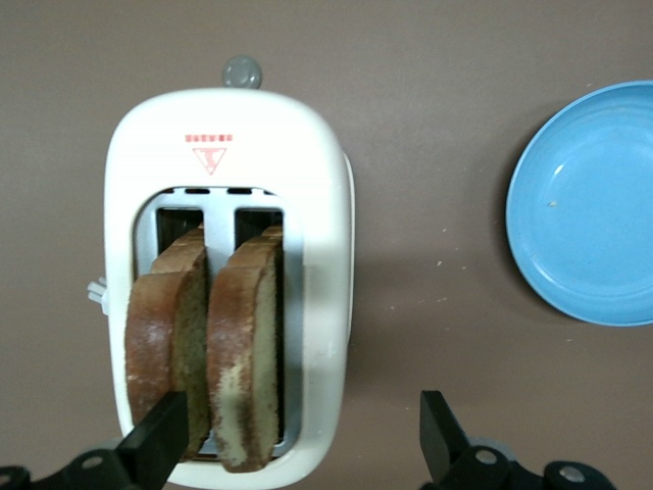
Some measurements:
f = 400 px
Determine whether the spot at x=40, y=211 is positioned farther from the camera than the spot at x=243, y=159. Yes.
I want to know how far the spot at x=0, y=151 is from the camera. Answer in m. The camera is 0.363 meters from the spot at x=0, y=151.
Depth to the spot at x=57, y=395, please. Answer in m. Looks like 0.393 meters.
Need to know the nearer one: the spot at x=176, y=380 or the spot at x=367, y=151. The closer one is the spot at x=176, y=380.
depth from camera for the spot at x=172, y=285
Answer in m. About 0.167 meters from the camera.
